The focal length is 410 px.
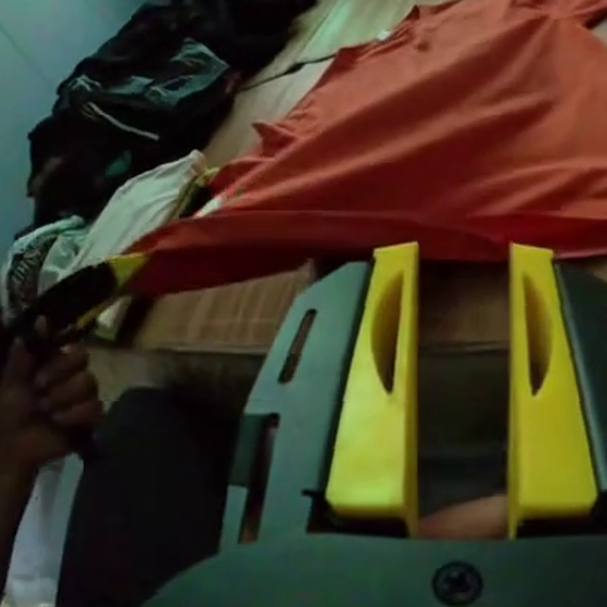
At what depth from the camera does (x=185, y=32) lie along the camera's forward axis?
37.77 inches

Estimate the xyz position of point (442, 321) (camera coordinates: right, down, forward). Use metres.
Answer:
(0.118, 0.016, 0.345)

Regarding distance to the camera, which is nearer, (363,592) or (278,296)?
(363,592)

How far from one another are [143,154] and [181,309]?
51.6 cm

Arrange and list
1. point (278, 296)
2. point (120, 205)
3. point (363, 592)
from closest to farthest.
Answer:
point (363, 592) < point (278, 296) < point (120, 205)

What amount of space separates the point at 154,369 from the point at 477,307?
46.9 centimetres

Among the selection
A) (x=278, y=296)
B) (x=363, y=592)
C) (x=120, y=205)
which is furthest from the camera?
(x=120, y=205)

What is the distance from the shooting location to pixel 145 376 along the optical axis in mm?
633

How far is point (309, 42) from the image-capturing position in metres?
0.906

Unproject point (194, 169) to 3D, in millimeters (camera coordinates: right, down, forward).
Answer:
(-203, -227, 727)

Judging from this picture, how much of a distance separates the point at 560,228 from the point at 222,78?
36.10 inches

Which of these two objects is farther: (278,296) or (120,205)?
(120,205)

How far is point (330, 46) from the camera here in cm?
82.9

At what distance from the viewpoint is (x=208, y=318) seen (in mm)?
558

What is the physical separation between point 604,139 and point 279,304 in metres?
0.397

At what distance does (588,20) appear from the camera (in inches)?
16.79

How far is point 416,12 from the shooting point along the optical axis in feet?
2.261

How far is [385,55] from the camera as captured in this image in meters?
0.671

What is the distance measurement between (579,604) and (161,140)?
3.309ft

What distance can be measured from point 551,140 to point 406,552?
418 mm

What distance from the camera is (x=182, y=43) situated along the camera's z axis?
955 mm

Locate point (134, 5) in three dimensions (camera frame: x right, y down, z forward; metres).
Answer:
(-1.105, -1.572, 1.981)
